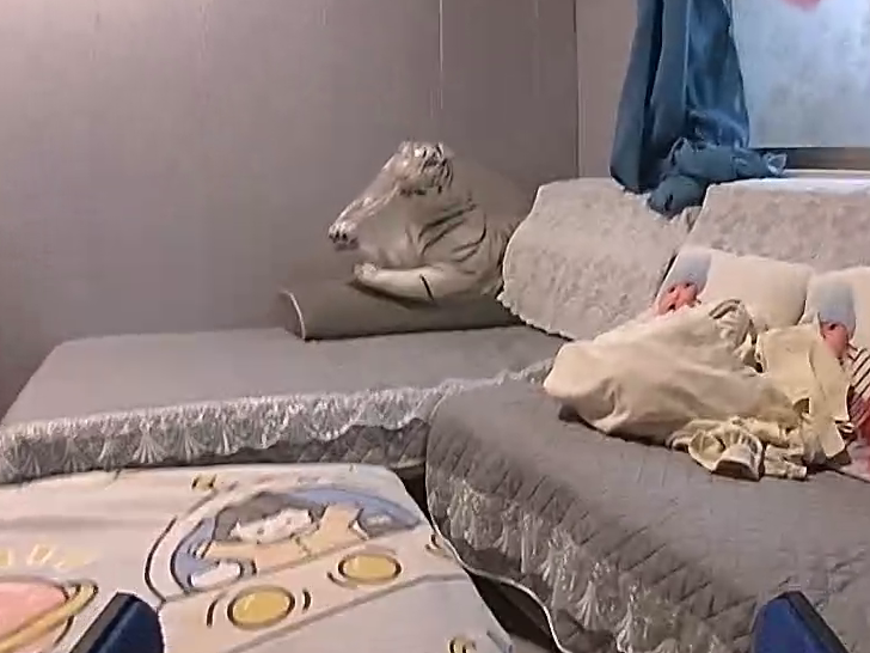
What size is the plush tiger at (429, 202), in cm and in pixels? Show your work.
Actual span ≈ 49.5 cm
Opposite edges: (402, 299), (446, 147)
Span in pixels = √((446 - 402)² + (299 - 147)²) = 158 px
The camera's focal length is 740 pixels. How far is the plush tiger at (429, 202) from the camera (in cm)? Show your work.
Distance = focal length × actual span / span in pixels = 740 × 49.5 / 158 = 231.8 cm
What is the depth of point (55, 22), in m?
1.86
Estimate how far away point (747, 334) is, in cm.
124.8
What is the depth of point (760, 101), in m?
2.04
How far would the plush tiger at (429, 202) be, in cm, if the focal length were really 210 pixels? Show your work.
Distance = focal length × actual span / span in pixels = 210 × 49.5 / 158 = 65.8 cm
